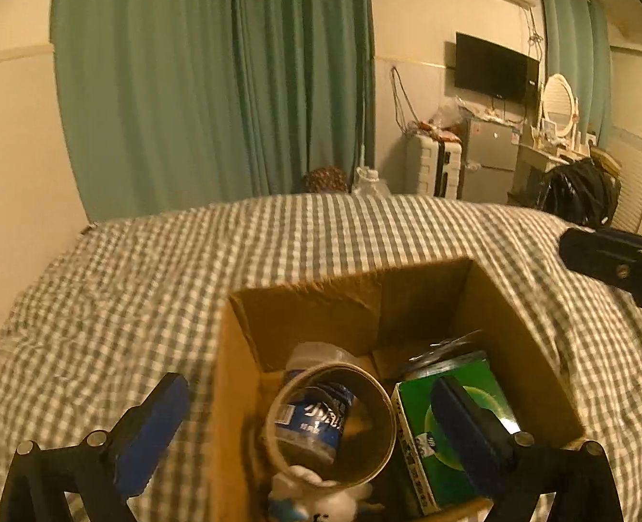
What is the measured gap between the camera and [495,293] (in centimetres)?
21.2

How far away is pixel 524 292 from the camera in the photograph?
33.2 centimetres

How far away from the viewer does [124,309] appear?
33.1 centimetres

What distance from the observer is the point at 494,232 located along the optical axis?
443mm

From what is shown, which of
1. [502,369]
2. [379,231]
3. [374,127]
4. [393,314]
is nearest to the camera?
[502,369]

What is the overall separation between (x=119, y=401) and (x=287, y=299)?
20.9cm

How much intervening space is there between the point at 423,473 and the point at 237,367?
0.480 ft

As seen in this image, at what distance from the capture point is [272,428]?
16.4cm

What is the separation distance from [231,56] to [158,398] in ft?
7.262

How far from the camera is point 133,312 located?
328 millimetres

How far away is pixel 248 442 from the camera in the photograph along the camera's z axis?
17.0 centimetres

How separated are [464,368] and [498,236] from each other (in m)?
0.340

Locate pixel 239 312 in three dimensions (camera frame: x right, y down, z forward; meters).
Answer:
(-0.064, 0.040, 0.225)

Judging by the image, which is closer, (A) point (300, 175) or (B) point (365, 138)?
(B) point (365, 138)

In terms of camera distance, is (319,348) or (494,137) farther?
(494,137)

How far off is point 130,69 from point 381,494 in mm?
1182

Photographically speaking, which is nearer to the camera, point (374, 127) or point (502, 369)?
point (502, 369)

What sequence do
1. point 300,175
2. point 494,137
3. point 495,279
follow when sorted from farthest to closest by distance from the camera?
point 300,175 → point 494,137 → point 495,279

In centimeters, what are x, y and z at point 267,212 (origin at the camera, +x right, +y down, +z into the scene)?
(-9.4, -8.8, 51.3)

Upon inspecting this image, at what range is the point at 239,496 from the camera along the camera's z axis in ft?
0.398

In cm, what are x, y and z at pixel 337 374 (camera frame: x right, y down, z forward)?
(1.2, 7.8, 19.3)

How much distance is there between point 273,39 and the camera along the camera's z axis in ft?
5.374

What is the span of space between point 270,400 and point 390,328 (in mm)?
132
